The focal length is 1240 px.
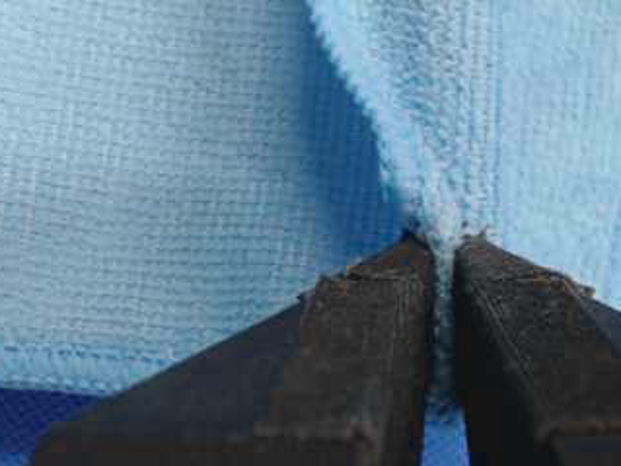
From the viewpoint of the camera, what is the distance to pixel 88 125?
0.604 ft

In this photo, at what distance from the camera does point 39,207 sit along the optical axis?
18.2 centimetres

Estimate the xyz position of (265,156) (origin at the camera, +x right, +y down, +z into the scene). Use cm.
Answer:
(-0.7, -1.1, 18.2)

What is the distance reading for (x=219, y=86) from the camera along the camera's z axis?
0.185m

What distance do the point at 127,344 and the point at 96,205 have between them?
21 millimetres

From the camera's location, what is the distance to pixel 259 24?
18.5 cm

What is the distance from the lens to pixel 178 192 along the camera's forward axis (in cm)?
18.2

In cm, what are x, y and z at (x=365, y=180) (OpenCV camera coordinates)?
(0.8, -0.8, 17.7)

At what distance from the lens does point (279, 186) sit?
0.181 metres

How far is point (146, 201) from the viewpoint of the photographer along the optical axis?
0.182m

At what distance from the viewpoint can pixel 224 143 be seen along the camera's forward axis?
0.601 ft

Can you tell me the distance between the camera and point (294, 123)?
0.182 meters

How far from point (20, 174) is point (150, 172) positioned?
0.019m

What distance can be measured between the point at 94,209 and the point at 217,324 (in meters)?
0.025

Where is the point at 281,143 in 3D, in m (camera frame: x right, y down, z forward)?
(-0.004, -0.013, 0.182)

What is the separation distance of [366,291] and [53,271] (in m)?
0.076
